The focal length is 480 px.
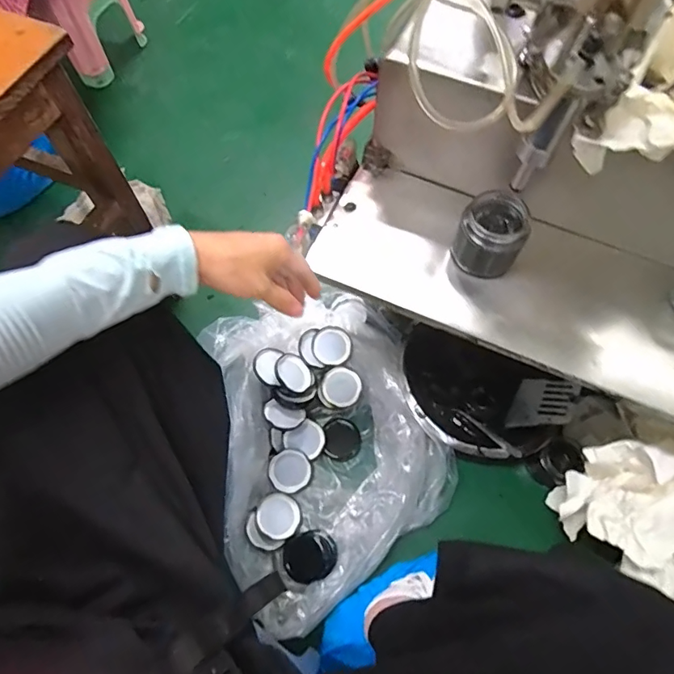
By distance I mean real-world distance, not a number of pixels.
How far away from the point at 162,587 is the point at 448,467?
42.8 centimetres

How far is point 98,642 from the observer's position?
322 mm

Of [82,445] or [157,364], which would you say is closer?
[82,445]

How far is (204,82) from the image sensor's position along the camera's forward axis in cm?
108.1

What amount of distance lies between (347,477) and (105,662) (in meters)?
0.456

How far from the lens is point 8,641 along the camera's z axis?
32.7 cm

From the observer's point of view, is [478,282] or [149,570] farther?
[478,282]

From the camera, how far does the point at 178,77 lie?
1.075 metres

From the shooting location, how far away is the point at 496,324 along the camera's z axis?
0.505m

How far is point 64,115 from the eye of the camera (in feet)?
1.622

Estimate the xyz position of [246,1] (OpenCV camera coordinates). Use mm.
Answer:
(-219, -817, 1169)

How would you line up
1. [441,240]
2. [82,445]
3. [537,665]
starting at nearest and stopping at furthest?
1. [537,665]
2. [82,445]
3. [441,240]

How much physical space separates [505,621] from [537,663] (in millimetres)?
41

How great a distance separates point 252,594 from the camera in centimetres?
45.6

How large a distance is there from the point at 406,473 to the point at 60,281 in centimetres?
53.3

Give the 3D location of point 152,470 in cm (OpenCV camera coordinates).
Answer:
(-15.7, 11.3, 40.8)

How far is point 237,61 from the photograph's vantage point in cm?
109.3

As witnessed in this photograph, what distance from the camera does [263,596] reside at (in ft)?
1.509

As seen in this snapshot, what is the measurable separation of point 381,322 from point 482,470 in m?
0.285

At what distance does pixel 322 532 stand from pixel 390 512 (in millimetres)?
104

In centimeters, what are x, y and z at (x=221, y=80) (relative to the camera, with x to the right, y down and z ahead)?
(-26.2, -57.9, 108.3)

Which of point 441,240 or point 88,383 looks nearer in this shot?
point 88,383

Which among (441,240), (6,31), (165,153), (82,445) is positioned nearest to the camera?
(82,445)
